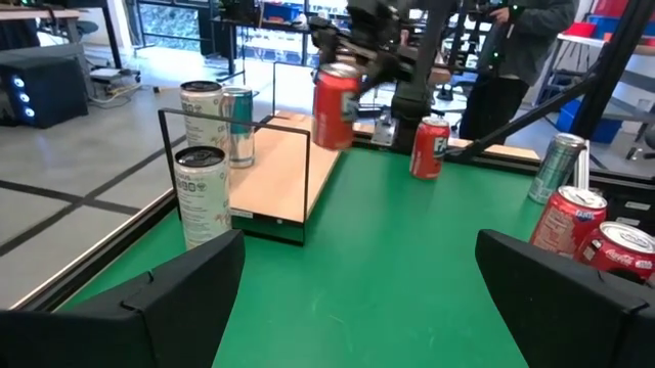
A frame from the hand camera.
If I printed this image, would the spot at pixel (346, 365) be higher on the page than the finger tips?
no
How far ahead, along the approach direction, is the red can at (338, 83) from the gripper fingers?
approx. 38.2 centimetres
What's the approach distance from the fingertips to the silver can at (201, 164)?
approx. 24.9 centimetres
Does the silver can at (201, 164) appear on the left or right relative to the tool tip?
left
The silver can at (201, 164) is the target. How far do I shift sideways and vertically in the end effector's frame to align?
15.2 centimetres to the left and 4.4 centimetres down
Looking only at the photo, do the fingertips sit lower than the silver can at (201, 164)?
yes
